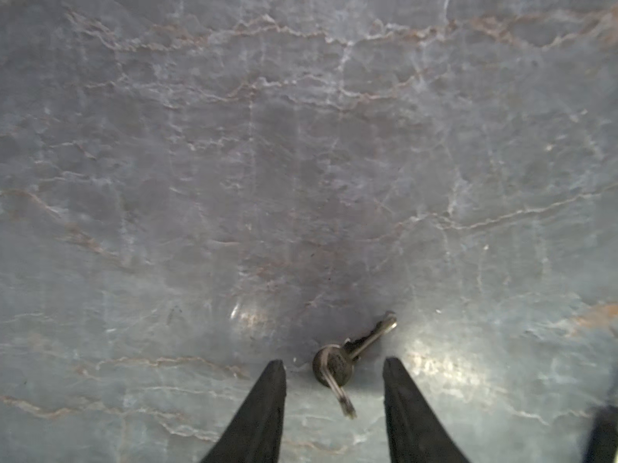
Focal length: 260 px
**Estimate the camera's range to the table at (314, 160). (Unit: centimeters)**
Depth: 9.7 centimeters.

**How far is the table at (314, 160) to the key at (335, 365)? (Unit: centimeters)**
About 7.7 centimeters.

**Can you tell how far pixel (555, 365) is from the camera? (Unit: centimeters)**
Maybe 9.7 centimeters.

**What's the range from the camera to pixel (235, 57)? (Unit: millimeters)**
Estimated at 96 millimeters.

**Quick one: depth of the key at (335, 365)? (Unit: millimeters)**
The key at (335, 365) sits about 107 millimeters away.

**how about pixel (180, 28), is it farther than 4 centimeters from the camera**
Yes

